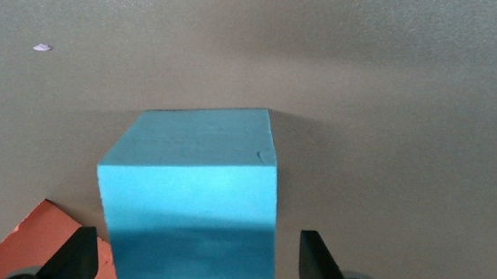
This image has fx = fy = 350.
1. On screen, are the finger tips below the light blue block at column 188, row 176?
yes
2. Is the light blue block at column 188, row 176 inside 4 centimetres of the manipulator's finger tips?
no
